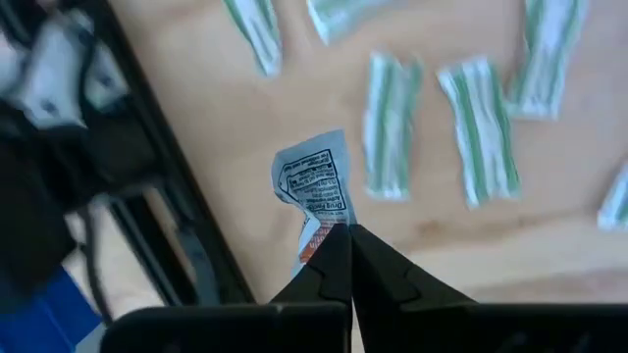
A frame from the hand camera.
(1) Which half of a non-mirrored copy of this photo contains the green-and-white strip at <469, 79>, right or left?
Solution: Right.
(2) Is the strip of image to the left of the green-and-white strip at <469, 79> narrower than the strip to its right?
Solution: No.
